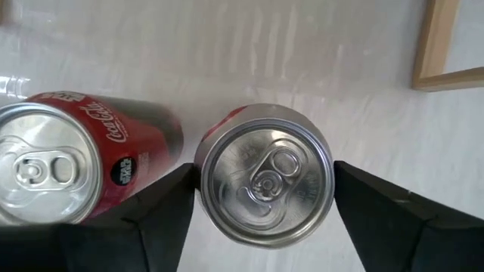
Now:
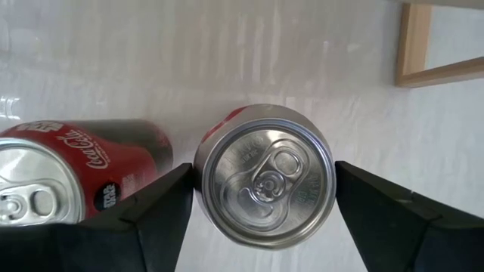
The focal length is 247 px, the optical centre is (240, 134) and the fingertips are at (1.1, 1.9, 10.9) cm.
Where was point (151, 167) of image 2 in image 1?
[164, 148]
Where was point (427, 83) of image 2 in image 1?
[444, 88]
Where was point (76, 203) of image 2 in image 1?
[94, 173]
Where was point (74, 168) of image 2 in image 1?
[95, 139]
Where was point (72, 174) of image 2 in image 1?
[93, 145]
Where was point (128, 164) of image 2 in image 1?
[143, 141]
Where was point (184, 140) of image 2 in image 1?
[195, 128]
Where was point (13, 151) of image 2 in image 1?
[37, 117]
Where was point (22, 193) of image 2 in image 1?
[43, 158]
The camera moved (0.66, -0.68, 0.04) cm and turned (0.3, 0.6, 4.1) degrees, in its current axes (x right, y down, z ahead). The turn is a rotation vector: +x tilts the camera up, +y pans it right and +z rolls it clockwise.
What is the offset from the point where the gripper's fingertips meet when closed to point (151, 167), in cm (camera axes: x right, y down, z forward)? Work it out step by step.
In image 1: (164, 148)
Lens distortion: small
Corrected for the turn = (164, 148) rotated by (-0.3, -0.6, -4.1) degrees = (162, 155)
Parallax in y = 155 − 167 = -12 px
Pixels from centre = 155 − 134 = 21 px
Depth = (focal length × move down − pixels from centre × move ahead) / parallax = (247 × (-0.68) − 21 × 0.04) / (-12) = (-167.96 − 0.84) / (-12) = -168.8 / (-12) = 14.1 cm
Right of the camera = (x − centre x) × depth / focal length = (151 − 240) × 14.1 / 247 = -5.1 cm
Down from the camera = (y − centre y) × depth / focal length = (167 − 134) × 14.1 / 247 = 1.9 cm
Offset = (right, down, depth) − fingertips = (-5.1, 1.9, 14.1) − (1.1, 1.9, 10.9) = (-6.2, 0.0, 3.2) cm
Between the fingers? no
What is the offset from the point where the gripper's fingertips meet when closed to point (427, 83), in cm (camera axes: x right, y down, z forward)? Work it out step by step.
In image 1: (444, 88)
Lens distortion: small
Corrected for the turn = (444, 88) rotated by (-0.3, -0.6, -4.1) degrees = (436, 75)
Parallax in x = 436 − 427 = 9 px, too small to triangulate
Depth by eye ≈ 19.5 cm
Right of the camera ≈ 15.0 cm
Down from the camera ≈ -4.1 cm
Offset = (right, down, depth) − fingertips = (15.0, -4.1, 19.5) − (1.1, 1.9, 10.9) = (13.9, -6.0, 8.6) cm
Between the fingers? no
